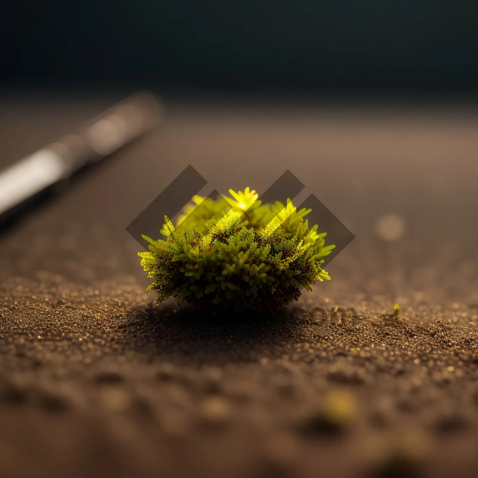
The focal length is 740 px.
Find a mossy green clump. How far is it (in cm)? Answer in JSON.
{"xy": [236, 253], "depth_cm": 14.7}
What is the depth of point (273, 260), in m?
0.15
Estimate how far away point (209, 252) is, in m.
0.15
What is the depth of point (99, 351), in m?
0.14
